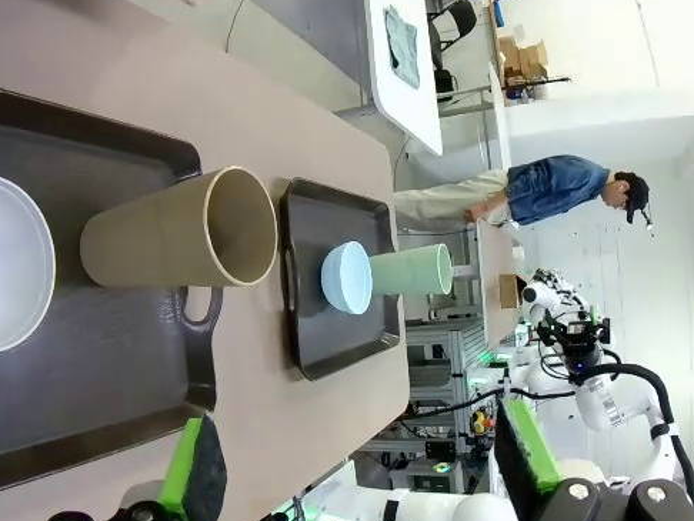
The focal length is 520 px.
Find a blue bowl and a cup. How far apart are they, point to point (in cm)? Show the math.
Blue bowl: at (346, 279), depth ≈ 75.6 cm
Cup: at (416, 271), depth ≈ 85.7 cm
Offset in the image plane ≈ 10.6 cm
Depth offset = 85.7 - 75.6 = 10.1 cm
Total distance = sqrt(offset in the image plane^2 + depth offset^2) = sqrt(10.6^2 + 10.1^2) = 14.6 cm
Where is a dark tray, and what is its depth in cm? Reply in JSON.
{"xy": [114, 368], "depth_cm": 41.0}
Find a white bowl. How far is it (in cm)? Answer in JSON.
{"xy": [3, 257], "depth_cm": 29.9}
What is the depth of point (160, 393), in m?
0.459
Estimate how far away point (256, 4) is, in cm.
221.1
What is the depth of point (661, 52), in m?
3.953
